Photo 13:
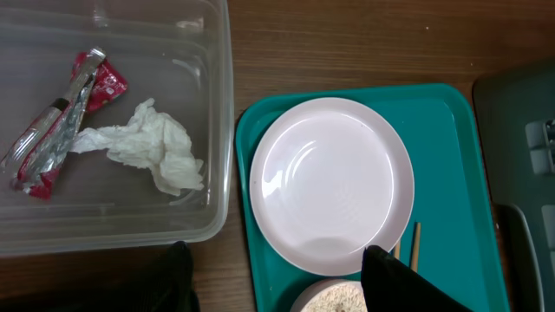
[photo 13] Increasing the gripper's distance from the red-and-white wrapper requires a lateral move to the right.
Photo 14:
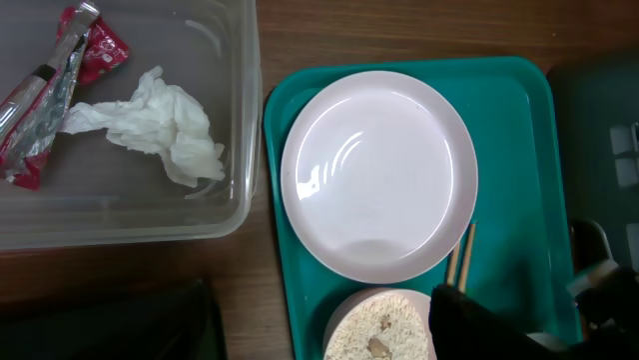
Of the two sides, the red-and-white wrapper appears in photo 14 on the left.
